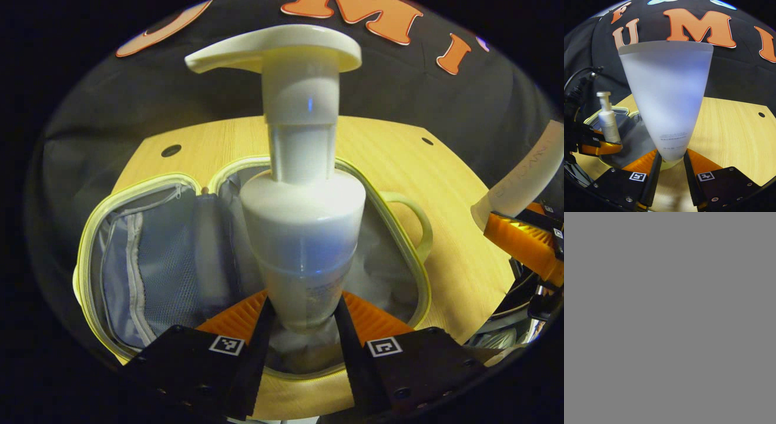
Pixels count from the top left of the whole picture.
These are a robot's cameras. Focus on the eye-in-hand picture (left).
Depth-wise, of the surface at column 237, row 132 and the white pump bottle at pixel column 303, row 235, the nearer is the white pump bottle at pixel column 303, row 235.
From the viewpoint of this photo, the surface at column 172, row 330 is 6.8 centimetres away.
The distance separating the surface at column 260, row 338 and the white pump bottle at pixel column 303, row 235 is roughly 7.2 centimetres.
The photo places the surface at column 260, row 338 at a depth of 7.9 centimetres.
